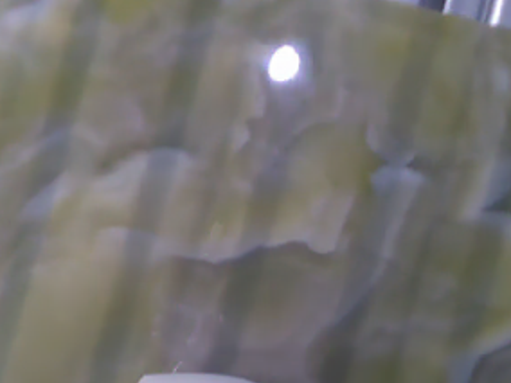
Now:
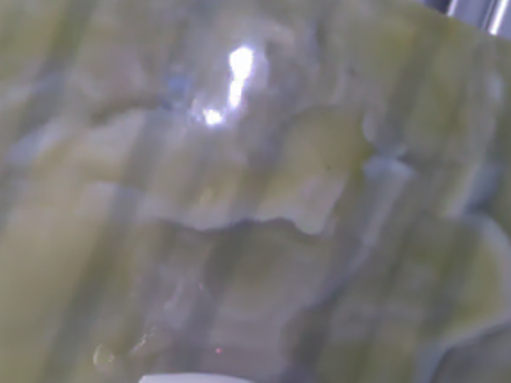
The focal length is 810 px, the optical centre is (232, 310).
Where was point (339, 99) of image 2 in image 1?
[340, 115]
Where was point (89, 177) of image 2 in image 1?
[101, 225]
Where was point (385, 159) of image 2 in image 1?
[394, 168]
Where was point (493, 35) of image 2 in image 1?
[494, 25]
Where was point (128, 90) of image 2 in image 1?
[130, 136]
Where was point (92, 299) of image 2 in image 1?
[117, 343]
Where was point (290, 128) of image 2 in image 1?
[293, 151]
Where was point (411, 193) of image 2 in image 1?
[424, 200]
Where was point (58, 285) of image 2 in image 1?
[83, 333]
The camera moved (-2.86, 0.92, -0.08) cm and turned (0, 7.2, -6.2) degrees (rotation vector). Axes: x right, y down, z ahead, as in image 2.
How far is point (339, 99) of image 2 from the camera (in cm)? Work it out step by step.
In image 1: (340, 115)
Lens distortion: small
Corrected for the turn = (340, 115) rotated by (0, -7.2, 6.2) degrees = (258, 124)
Parallax in x = 258 − 339 = -81 px
Pixels from centre = 258 − 232 = 26 px
Depth = (focal length × move right − pixels from centre × move ahead) ÷ parallax = (810 × (-2.86) − 26 × (-0.08)) ÷ (-81) = (-2316.6 − (-2.08)) ÷ (-81) = -2314.52 ÷ (-81) = 28.6 cm
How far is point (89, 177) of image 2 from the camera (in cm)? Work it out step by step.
In image 1: (101, 225)
Lens distortion: small
Corrected for the turn = (101, 225) rotated by (0, -7.2, 6.2) degrees = (4, 203)
Parallax in x = 4 − 89 = -85 px
Pixels from centre = 4 − 232 = -228 px
Depth = (focal length × move right − pixels from centre × move ahead) ÷ parallax = (810 × (-2.86) − (-228) × (-0.08)) ÷ (-85) = (-2316.6 − 18.24) ÷ (-85) = -2334.84 ÷ (-85) = 27.5 cm
